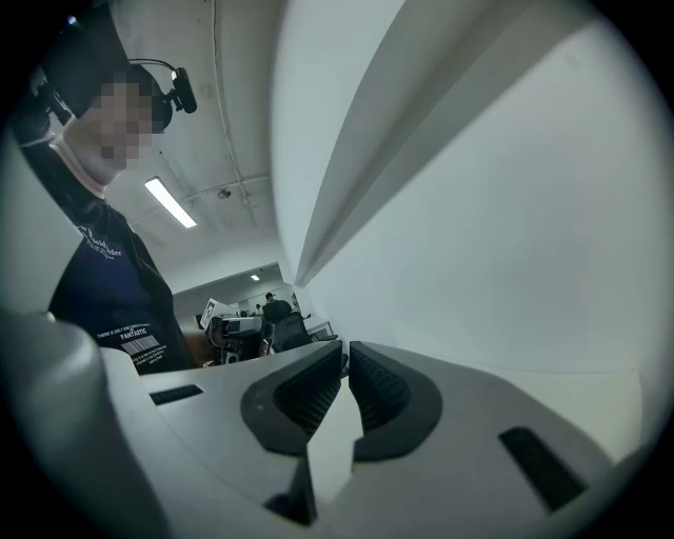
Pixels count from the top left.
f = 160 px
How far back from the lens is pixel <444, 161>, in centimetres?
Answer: 30.2 cm
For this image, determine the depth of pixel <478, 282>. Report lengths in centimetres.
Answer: 31.0 cm
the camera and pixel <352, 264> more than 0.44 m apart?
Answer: yes
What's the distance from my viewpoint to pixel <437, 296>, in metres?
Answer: 0.436 m
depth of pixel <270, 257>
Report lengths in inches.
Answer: 135.0 in
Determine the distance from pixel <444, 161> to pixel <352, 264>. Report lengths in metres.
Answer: 0.691 m
